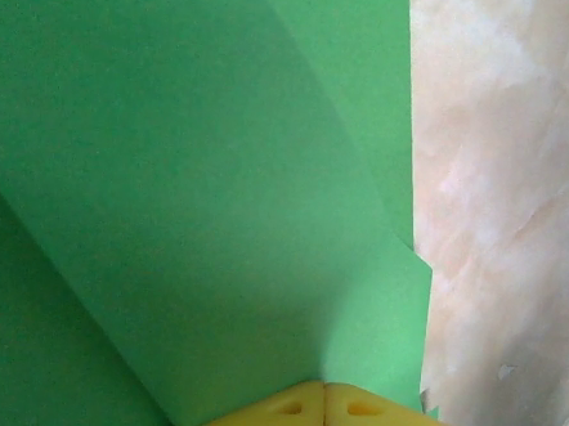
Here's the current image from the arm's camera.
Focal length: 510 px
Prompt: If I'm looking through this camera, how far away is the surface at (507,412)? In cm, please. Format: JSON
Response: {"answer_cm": 15.3}

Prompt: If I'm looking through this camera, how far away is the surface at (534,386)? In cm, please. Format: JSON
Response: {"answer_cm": 16.2}

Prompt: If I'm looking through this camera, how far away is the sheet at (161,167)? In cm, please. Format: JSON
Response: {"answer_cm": 5.9}

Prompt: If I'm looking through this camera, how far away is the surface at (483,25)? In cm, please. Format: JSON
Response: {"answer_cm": 9.7}

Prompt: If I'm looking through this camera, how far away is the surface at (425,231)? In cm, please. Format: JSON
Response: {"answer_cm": 10.2}

